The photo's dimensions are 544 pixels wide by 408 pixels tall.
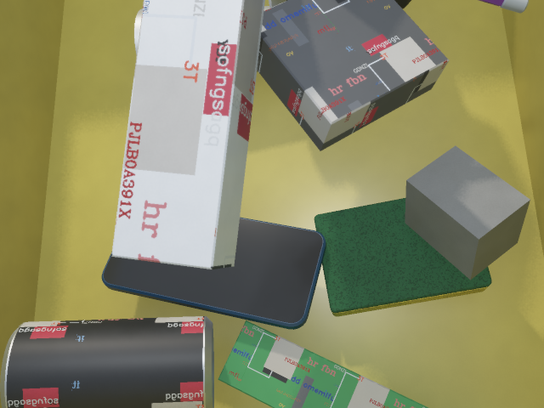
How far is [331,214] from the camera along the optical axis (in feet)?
1.443

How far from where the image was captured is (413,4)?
1.683 feet

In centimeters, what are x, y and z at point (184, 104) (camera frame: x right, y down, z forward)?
(-4.0, -4.6, 27.9)

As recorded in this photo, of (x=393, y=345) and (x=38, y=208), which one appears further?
(x=38, y=208)

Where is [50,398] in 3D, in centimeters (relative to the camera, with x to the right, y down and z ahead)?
(-12.8, 11.2, 34.9)

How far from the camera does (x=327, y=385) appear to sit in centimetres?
39.6

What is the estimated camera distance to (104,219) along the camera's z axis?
0.496m

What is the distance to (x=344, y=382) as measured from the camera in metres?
0.395

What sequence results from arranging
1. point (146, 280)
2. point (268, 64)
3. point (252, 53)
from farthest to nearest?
point (146, 280) > point (268, 64) > point (252, 53)

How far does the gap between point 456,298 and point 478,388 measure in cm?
6.2

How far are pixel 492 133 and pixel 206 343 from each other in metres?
0.272

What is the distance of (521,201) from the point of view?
0.361 m

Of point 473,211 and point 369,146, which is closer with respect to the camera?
point 473,211

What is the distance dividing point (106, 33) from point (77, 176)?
13.9cm

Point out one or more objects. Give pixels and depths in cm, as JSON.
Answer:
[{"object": "phone", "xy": [243, 289], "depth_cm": 41.4}, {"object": "block", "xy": [464, 211], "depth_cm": 36.4}, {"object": "can", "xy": [110, 364], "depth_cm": 35.4}, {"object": "box", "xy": [344, 63], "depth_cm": 31.5}]

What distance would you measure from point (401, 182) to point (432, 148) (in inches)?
1.44

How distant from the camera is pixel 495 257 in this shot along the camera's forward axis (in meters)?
0.389

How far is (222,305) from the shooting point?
1.344ft
